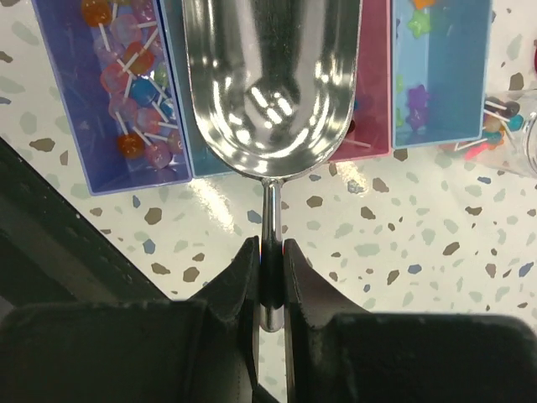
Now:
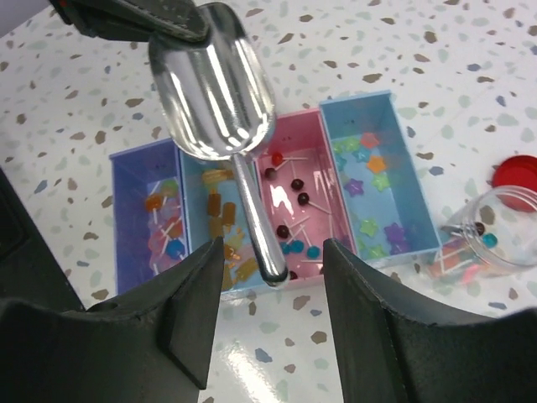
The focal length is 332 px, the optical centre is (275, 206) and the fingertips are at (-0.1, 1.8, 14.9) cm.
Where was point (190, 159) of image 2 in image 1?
out of view
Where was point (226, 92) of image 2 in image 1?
out of view
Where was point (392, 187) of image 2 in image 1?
[431, 34]
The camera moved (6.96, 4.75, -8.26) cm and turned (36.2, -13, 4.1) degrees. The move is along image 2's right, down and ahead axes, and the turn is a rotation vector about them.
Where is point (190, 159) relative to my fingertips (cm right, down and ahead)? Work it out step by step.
Match in image 1: out of view, so can't triangulate
Depth by eye ≈ 36.2 cm
Right of the camera = (x - centre x) × depth / focal length = (190 - 275) × 36.2 / 332 = -9.3 cm
Down from the camera = (y - centre y) × depth / focal length = (159 - 206) × 36.2 / 332 = -5.1 cm
From the fingertips = (right, down, depth) - fingertips = (-9.3, -5.1, 36.2) - (-0.1, 1.8, 14.9) = (-9.2, -6.9, 21.3) cm
Between the fingers? no
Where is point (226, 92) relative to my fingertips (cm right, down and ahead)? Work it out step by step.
Match in image 1: out of view, so can't triangulate
Depth by eye ≈ 19.0 cm
Right of the camera = (x - centre x) × depth / focal length = (226 - 275) × 19.0 / 332 = -2.8 cm
Down from the camera = (y - centre y) × depth / focal length = (92 - 206) × 19.0 / 332 = -6.5 cm
From the fingertips = (right, down, depth) - fingertips = (-2.8, -6.5, 19.0) - (-0.1, 1.8, 14.9) = (-2.7, -8.3, 4.1) cm
Between the fingers? no
